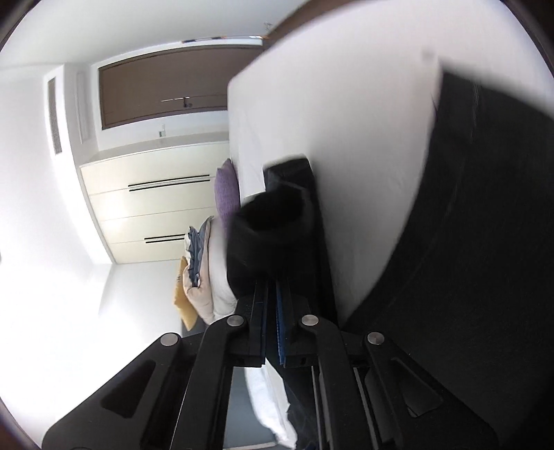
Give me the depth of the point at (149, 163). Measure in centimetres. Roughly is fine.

217

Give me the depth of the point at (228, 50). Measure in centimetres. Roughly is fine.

207

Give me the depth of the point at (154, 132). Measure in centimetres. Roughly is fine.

245

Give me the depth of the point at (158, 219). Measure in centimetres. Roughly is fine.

262

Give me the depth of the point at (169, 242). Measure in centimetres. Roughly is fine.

286

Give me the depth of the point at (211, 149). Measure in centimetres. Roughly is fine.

230

